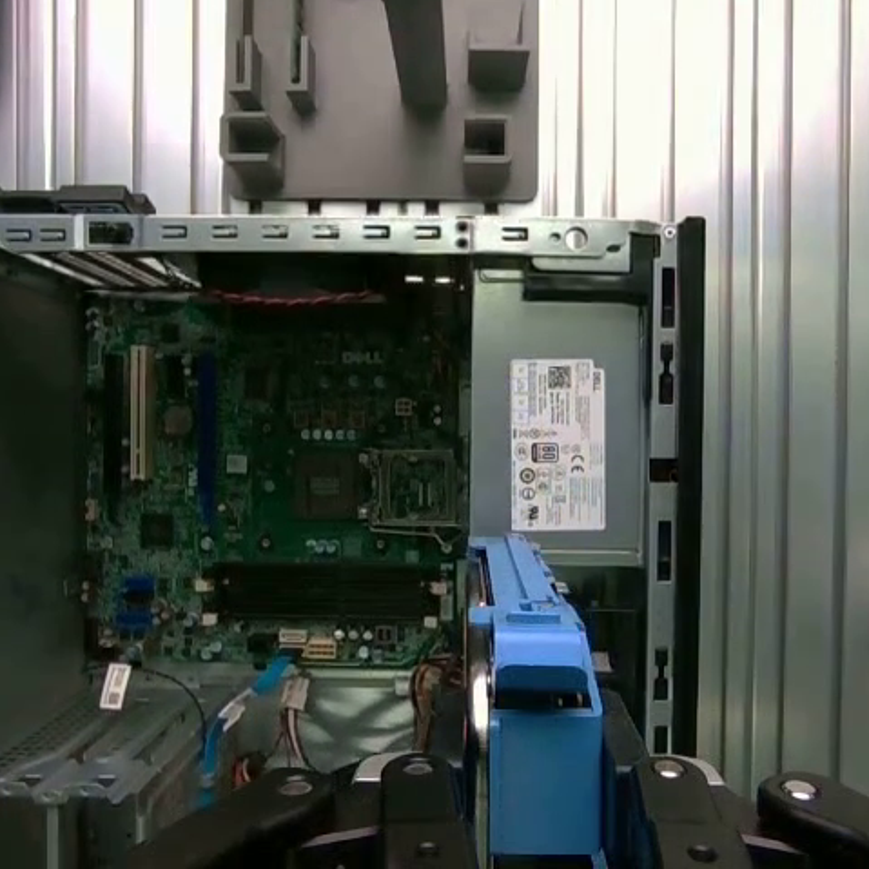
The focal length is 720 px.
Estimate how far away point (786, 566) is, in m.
0.487
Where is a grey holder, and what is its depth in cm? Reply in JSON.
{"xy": [412, 107], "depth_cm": 47.4}
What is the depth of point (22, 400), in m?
0.401
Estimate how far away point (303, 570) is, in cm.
46.2
